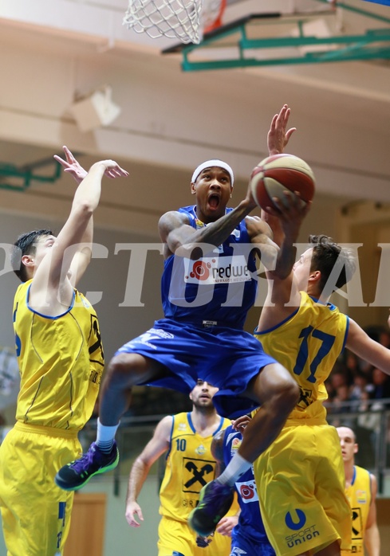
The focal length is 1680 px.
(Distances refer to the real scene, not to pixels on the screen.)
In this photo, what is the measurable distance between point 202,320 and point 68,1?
1289 cm

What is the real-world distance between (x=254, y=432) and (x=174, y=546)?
524cm

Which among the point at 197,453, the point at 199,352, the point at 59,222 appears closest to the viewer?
the point at 199,352

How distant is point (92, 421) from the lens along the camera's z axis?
79.6 ft

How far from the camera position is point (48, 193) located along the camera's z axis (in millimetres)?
26876

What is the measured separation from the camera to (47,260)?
1117 cm

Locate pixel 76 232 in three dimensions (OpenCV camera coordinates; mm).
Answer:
(-760, -293, 10767)

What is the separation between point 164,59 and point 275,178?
51.5ft

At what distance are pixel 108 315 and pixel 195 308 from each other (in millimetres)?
15999

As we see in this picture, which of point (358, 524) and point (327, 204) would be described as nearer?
point (358, 524)

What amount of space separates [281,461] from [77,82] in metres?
14.2

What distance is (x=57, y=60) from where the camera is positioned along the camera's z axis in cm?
2370

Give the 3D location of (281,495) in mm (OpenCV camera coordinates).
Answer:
(541, 1357, 10475)

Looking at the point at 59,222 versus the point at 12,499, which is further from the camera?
the point at 59,222

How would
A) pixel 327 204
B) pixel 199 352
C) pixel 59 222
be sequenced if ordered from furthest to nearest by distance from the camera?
pixel 327 204 > pixel 59 222 > pixel 199 352

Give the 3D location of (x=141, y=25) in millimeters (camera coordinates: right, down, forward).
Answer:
(-442, -2089, 13929)

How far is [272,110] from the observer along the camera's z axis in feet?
87.0

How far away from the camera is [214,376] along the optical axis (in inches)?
377

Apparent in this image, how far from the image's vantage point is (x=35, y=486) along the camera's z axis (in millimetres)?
10836

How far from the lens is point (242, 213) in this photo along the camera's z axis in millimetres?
8818

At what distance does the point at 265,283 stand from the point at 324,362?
11729 millimetres

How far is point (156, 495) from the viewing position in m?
21.3

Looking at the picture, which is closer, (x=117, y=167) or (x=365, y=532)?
(x=117, y=167)
